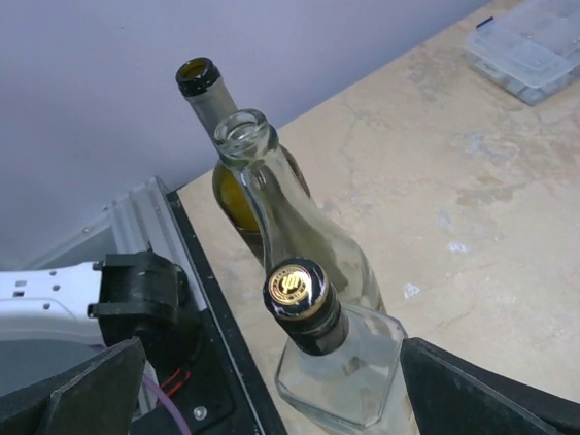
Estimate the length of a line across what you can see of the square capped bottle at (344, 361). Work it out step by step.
Real span ≈ 7.2 cm
Opposite edges: (306, 417), (379, 313)
Span in the image = sqrt((379 - 306)^2 + (417 - 313)^2) = 127 px
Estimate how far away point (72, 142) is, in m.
0.611
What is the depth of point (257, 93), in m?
0.674
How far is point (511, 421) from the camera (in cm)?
7.9
